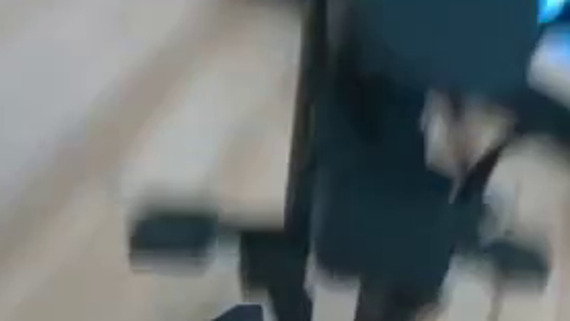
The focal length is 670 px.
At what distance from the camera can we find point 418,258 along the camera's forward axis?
0.23 m

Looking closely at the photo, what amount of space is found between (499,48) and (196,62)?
0.34 meters

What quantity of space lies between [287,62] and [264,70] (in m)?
0.03

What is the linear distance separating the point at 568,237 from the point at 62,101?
0.40 m

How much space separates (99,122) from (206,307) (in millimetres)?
143

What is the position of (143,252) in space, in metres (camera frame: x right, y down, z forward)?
(-0.056, 0.037, 0.277)

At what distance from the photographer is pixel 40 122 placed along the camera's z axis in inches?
16.85

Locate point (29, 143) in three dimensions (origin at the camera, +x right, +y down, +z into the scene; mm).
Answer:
(-146, -9, 415)

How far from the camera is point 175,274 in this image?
385mm

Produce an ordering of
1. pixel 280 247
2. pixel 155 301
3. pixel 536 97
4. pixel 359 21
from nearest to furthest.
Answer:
pixel 359 21, pixel 280 247, pixel 155 301, pixel 536 97

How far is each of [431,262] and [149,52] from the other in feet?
1.08

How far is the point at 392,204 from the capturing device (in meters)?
0.23

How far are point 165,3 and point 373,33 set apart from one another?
378 mm

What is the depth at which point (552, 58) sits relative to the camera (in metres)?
0.71

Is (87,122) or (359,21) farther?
(87,122)

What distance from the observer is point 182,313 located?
1.214ft

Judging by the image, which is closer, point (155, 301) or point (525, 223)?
point (155, 301)

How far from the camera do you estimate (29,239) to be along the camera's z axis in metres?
0.37

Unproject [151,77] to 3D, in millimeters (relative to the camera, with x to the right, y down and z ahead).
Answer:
(-90, -56, 488)

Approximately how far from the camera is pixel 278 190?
1.500ft

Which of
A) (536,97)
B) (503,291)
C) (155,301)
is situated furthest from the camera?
(536,97)

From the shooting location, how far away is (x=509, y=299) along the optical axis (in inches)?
18.10

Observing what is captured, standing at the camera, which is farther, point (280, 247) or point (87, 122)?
point (87, 122)
